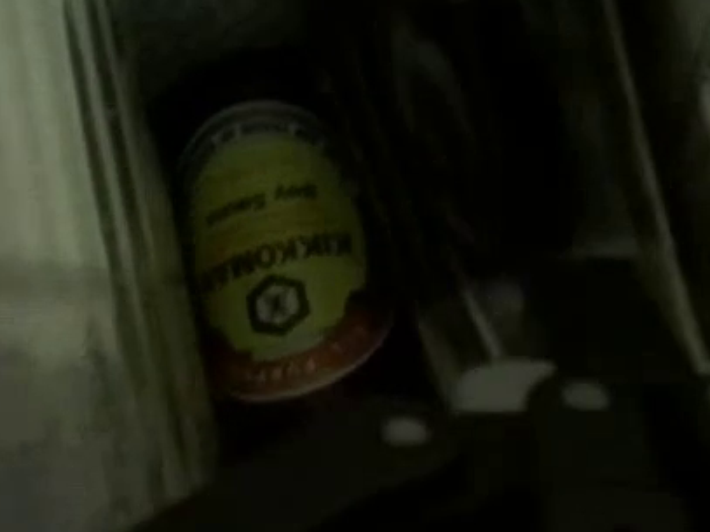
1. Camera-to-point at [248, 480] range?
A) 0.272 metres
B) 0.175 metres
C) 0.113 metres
C
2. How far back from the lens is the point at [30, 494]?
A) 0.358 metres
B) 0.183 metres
B
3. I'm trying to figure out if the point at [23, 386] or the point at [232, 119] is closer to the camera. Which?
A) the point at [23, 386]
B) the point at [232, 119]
A
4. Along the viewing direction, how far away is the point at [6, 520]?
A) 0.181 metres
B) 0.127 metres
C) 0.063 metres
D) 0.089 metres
A
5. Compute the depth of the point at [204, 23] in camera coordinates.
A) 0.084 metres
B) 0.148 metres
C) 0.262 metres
C
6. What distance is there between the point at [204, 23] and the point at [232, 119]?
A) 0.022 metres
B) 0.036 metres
A
